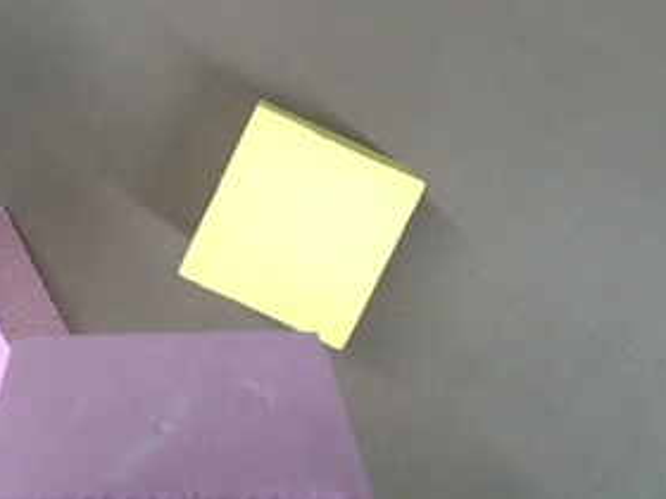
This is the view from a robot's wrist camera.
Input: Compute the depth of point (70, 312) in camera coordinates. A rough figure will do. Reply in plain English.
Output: Point (70, 312) sits 14 inches from the camera.
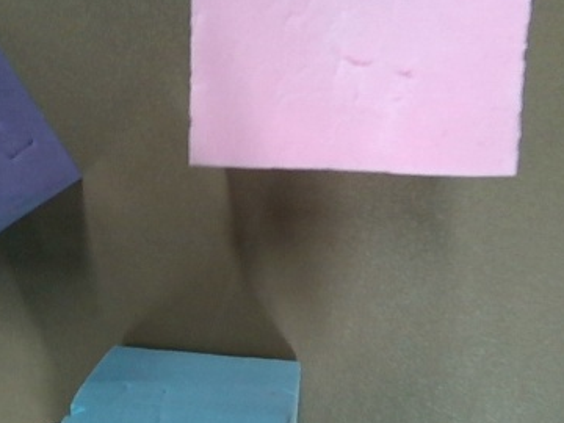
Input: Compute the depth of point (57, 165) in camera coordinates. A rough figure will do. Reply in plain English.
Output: Point (57, 165) sits 7 inches from the camera.
